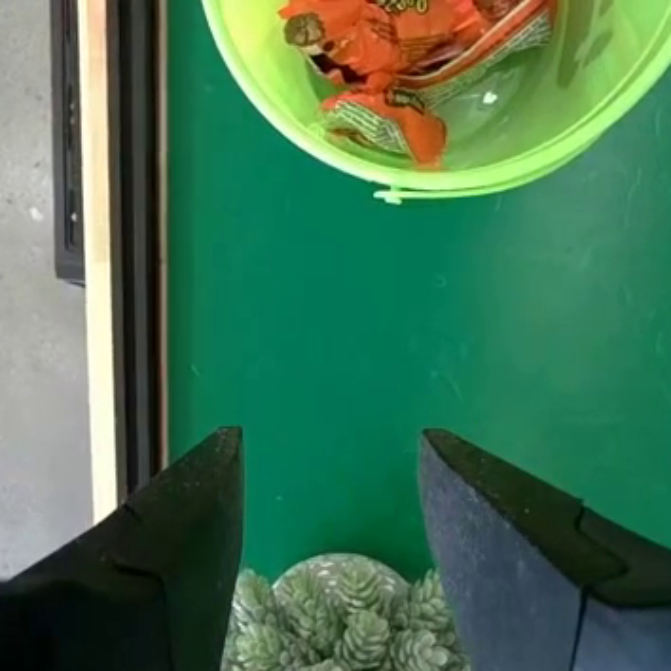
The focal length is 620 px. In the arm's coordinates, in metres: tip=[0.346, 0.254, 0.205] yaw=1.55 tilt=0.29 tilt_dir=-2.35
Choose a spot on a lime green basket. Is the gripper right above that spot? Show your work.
Lime green basket: at (616, 44)
Where the gripper would land: (388, 325)
Offset right in the picture ≈ 0.079 m
Offset up in the picture ≈ 0.106 m
Picture right, in the arm's axes = (cos(yaw), sin(yaw)) = (cos(1.55), sin(1.55)) = (0.021, 1.000)
Picture up, in the arm's axes = (-sin(yaw), cos(yaw)) = (-1.000, 0.021)
Move = offset right × picture right + offset up × picture up = 0.079 × (0.021, 1.000) + 0.106 × (-1.000, 0.021) = (-0.104, 0.081) m
New position = tip + move = (0.346, 0.254) + (-0.104, 0.081) = (0.242, 0.335) m
Distance to move = √((-0.104)² + 0.081²) = 0.132 m
Lined up (within 0.02 m)? 0.132 ≥ 0.02, so no
